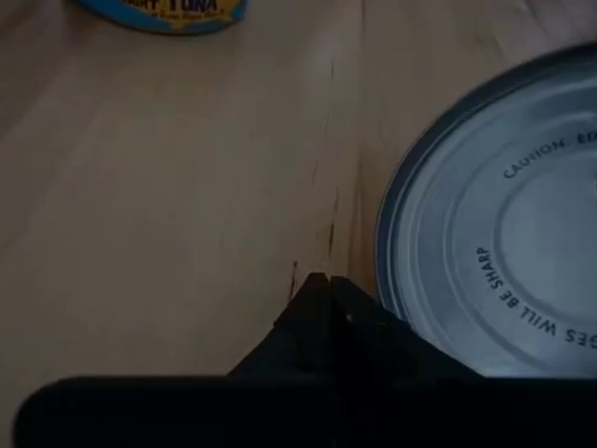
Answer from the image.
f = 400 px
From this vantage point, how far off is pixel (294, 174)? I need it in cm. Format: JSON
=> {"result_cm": 13.7}
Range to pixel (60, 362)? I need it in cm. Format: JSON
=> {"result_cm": 8.6}
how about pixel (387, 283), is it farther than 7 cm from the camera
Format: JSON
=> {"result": true}
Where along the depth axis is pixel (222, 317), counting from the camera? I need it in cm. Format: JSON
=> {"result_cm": 10.2}
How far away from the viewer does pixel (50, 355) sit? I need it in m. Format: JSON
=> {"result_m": 0.086}
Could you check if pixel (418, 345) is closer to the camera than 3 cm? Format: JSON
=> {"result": false}
